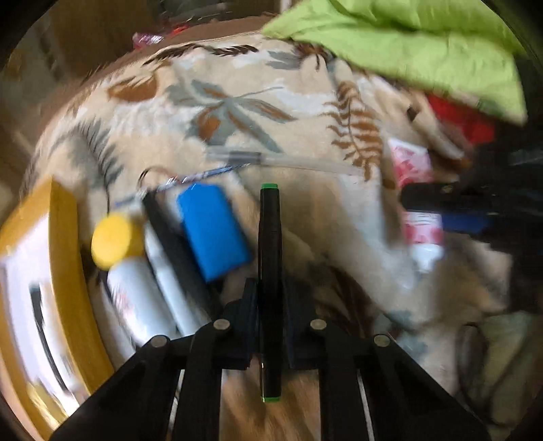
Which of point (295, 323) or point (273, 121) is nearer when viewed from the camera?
point (295, 323)

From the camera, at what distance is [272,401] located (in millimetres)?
94

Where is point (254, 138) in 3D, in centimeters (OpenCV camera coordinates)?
(-1.3, -8.0, 17.4)

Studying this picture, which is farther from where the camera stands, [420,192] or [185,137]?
[185,137]

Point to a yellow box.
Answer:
[64,271]

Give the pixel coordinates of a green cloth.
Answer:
(424, 44)

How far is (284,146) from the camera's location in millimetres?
175

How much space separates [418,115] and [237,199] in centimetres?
25.2

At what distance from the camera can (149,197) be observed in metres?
0.138

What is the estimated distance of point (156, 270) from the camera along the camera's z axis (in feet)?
0.404

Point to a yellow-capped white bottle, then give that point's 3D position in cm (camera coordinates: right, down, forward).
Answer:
[118,257], at (-9.9, 1.9, 11.0)

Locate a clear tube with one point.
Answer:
(281, 161)

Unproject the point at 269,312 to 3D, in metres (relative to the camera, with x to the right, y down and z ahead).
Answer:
(0.000, 0.047, 0.111)

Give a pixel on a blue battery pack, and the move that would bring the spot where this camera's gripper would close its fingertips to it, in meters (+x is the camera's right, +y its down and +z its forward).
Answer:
(213, 231), offset (-0.036, -0.033, 0.001)

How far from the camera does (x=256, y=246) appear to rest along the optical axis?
0.140 m

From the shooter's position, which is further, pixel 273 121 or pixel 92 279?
pixel 273 121

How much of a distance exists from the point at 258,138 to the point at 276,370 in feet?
0.589

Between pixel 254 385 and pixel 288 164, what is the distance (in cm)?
16.9

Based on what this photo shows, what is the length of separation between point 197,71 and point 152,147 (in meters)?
0.157

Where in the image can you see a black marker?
(269, 271)

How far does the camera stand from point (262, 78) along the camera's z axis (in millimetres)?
221

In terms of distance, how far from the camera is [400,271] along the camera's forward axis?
137 millimetres

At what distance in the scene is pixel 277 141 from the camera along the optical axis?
7.00 inches
